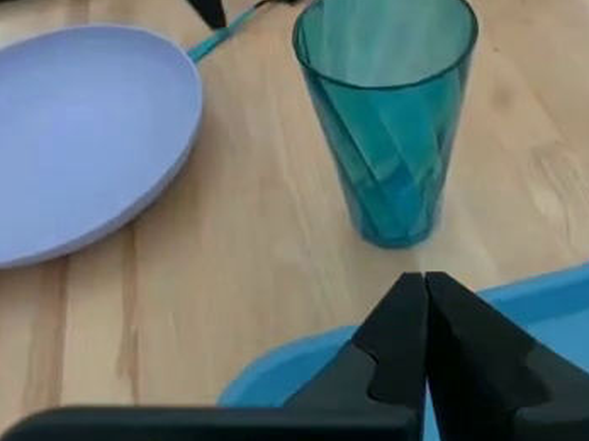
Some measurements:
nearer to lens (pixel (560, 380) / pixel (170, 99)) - pixel (560, 380)
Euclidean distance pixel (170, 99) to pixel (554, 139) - 31 centimetres
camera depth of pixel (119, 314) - 38 centimetres
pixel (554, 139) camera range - 40 centimetres
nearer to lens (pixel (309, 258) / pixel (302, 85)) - pixel (309, 258)
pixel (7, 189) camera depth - 46 centimetres
